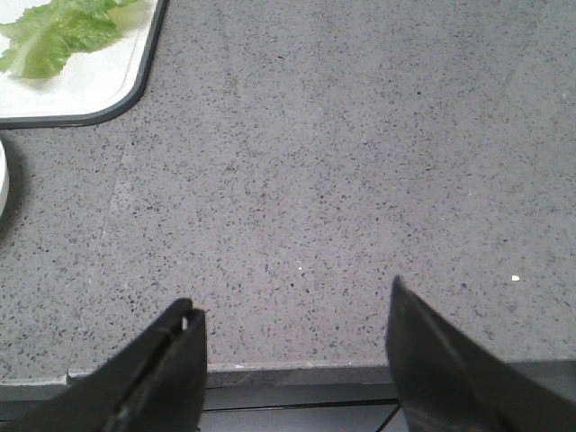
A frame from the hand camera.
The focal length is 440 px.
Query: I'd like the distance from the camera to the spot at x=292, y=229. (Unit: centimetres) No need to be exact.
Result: 30 centimetres
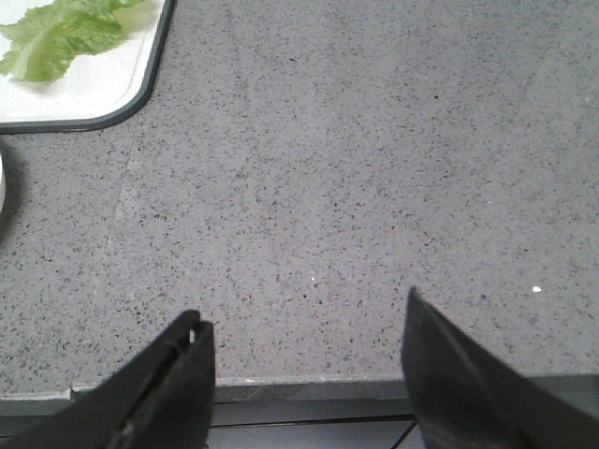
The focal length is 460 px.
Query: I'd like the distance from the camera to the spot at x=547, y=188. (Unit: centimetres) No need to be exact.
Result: 31 centimetres
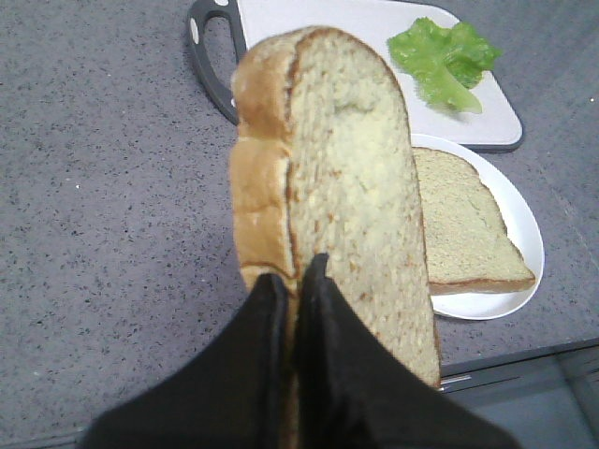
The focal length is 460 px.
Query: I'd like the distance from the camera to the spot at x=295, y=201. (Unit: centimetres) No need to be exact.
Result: 12 centimetres
